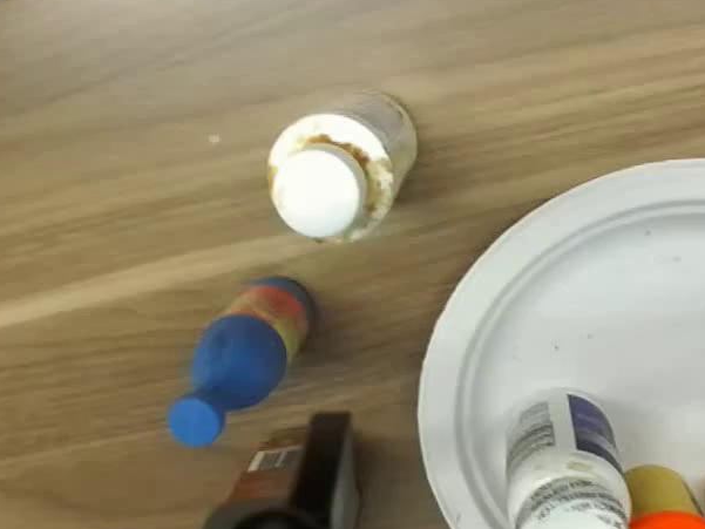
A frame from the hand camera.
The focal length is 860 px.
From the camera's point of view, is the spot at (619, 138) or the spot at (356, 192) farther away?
spot at (619, 138)
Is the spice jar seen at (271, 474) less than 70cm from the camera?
yes
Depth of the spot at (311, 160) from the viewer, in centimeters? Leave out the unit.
25.7
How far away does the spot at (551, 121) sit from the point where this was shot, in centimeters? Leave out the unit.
33.4
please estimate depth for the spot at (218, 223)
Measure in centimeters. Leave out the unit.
37.1
